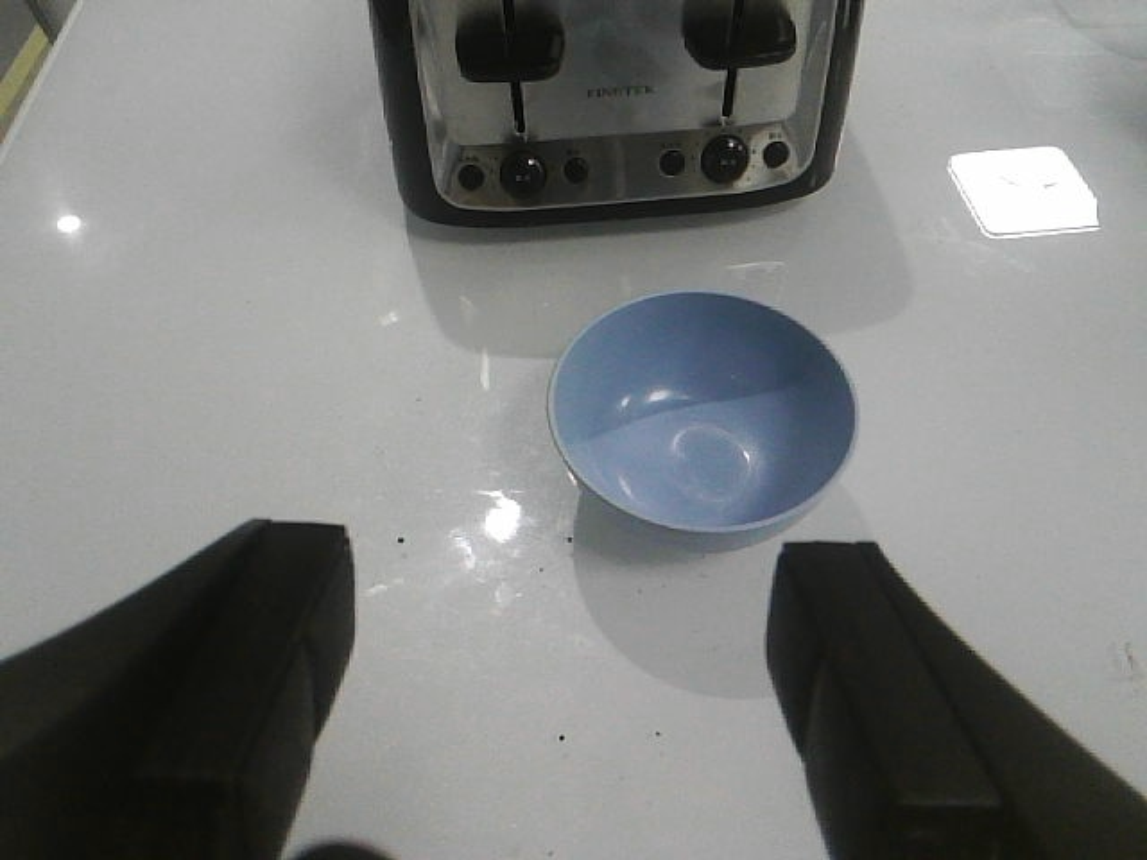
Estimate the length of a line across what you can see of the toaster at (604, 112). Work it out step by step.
True size ≈ 25.3 cm
Edge pixels: (386, 112), (843, 112)
Apparent size = 843 - 386 = 457 px
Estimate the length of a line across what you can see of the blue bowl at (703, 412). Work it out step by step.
True size ≈ 13.2 cm
Edge pixels: (558, 365), (845, 461)
Apparent size = √((845 - 558)² + (461 - 365)²) = 303 px
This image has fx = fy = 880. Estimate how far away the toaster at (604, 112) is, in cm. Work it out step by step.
Distance = focal length · true size / apparent size = 880 · 25.3 / 457 = 48.7 cm
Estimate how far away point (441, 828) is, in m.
0.333
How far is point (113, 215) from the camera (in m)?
0.570
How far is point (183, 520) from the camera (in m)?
0.422
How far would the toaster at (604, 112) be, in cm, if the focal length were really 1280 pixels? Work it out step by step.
Distance = focal length · true size / apparent size = 1280 · 25.3 / 457 = 70.9 cm
